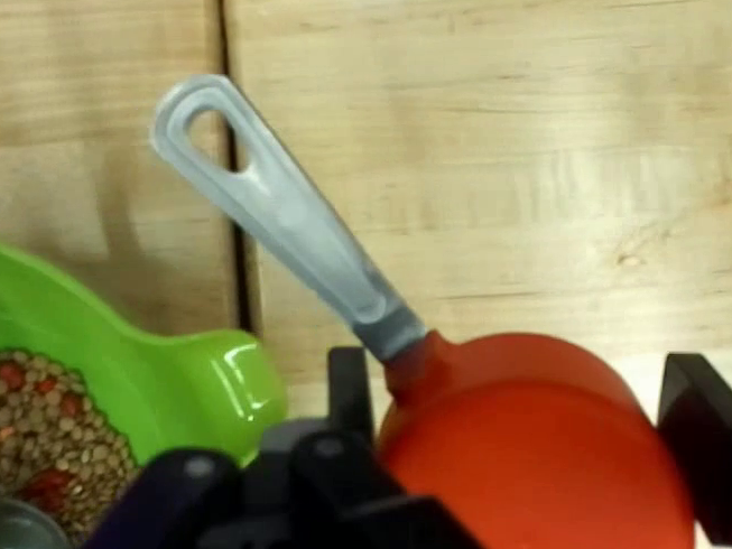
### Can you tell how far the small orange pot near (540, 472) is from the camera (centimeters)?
About 13.8 centimeters

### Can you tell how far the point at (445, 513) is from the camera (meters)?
About 0.099 meters

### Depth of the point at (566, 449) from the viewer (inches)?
About 5.5 inches

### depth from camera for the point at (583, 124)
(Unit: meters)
About 0.309 meters

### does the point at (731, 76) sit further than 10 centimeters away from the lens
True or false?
True

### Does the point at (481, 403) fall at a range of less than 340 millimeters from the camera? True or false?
True

